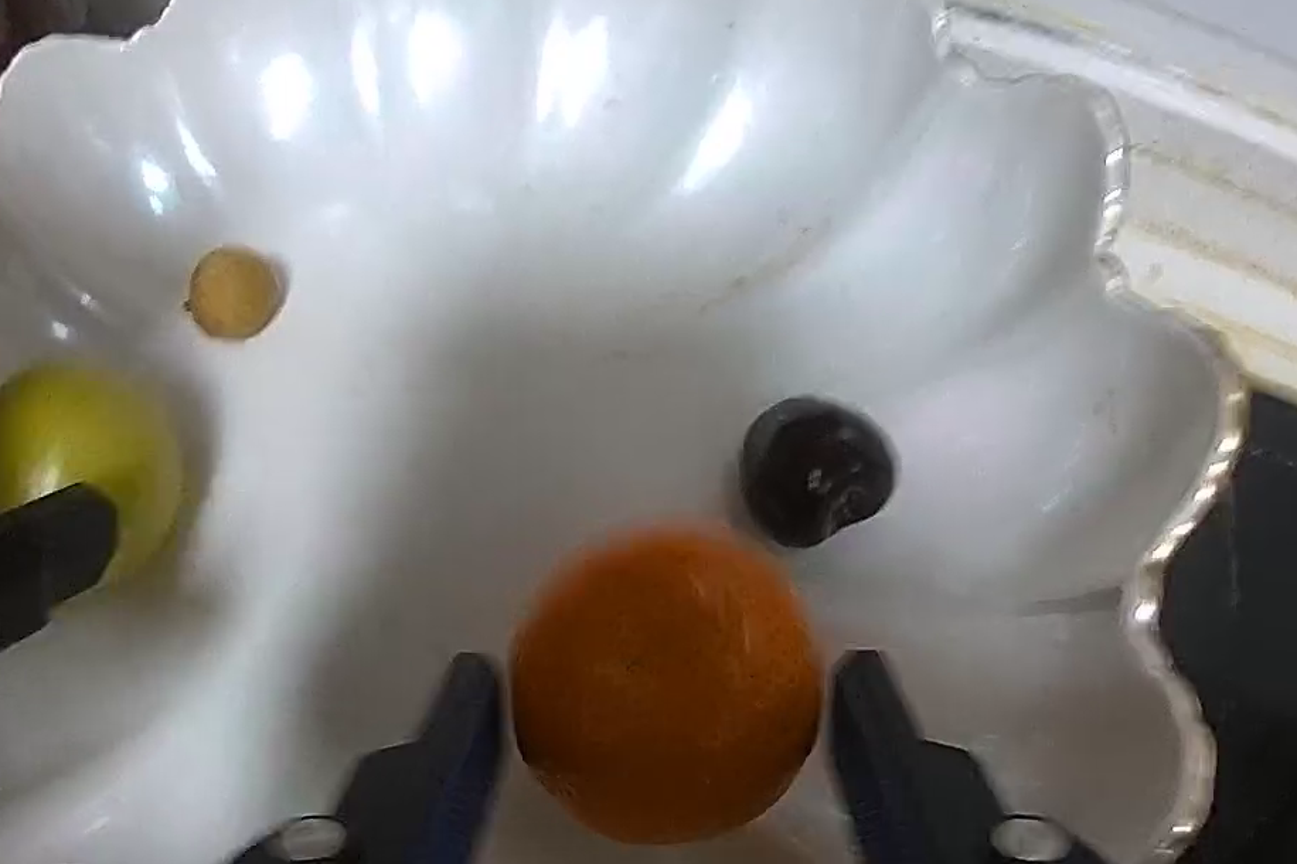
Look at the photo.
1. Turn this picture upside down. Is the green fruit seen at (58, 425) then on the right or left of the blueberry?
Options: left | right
right
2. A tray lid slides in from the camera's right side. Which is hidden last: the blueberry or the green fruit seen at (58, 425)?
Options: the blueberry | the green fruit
the green fruit
